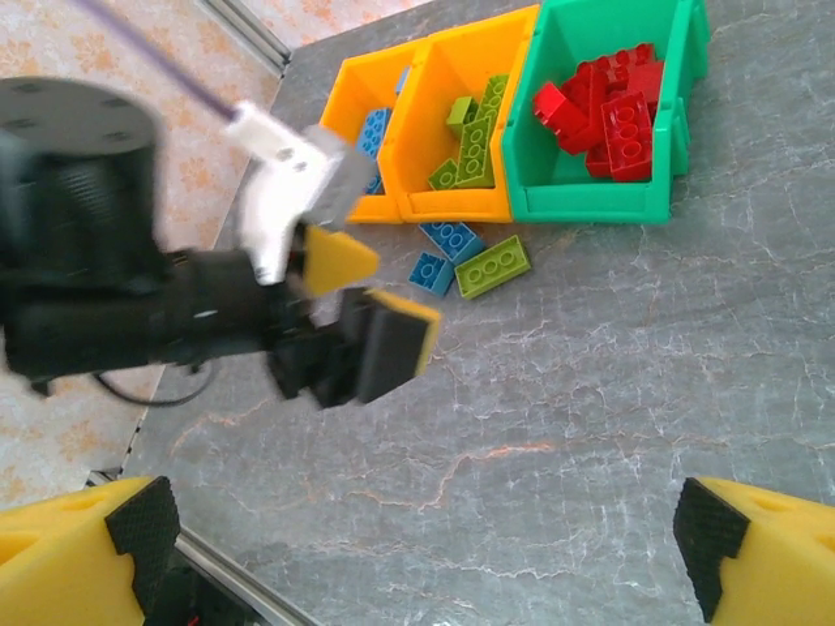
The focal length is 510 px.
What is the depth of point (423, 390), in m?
0.450
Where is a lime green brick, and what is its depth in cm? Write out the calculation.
Pixel: (500, 264)
Endpoints: (459, 284), (524, 251)
Size in pixels = √((524 - 459)² + (284 - 251)²) = 73 px
Physical size ≈ 6.4 cm
Distance = focal length × physical size / size in pixels = 510 × 6.4 / 73 = 44.7 cm
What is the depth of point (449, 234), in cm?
46.7
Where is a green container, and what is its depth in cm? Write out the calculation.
Pixel: (552, 188)
Endpoints: (512, 109), (687, 112)
Size in pixels = √((687 - 512)² + (112 - 109)²) = 175 px
Physical size ≈ 12.4 cm
Distance = focal length × physical size / size in pixels = 510 × 12.4 / 175 = 36.1 cm
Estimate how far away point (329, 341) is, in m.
0.256
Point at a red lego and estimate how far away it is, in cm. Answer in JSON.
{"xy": [628, 124], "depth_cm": 37.8}
